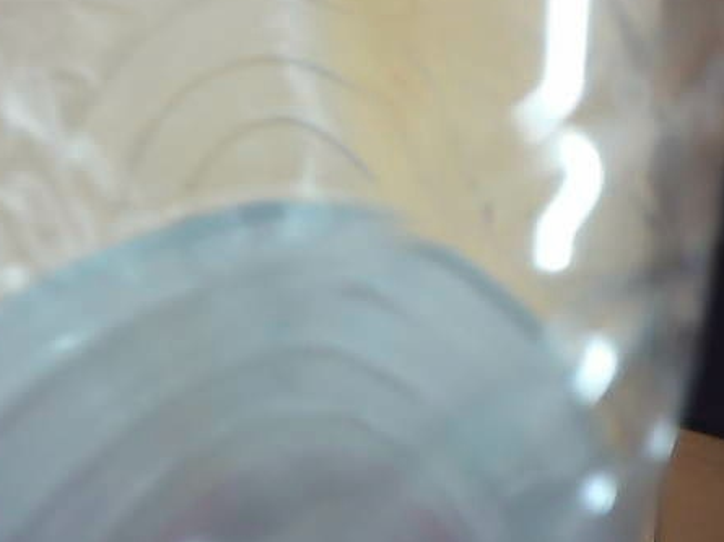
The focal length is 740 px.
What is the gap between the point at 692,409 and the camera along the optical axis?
1031 millimetres

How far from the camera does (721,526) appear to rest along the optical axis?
5.134 ft

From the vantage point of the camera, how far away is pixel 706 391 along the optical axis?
3.386ft

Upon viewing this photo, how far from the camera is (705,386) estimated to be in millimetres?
1033

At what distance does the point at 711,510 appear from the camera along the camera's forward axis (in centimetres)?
156.8
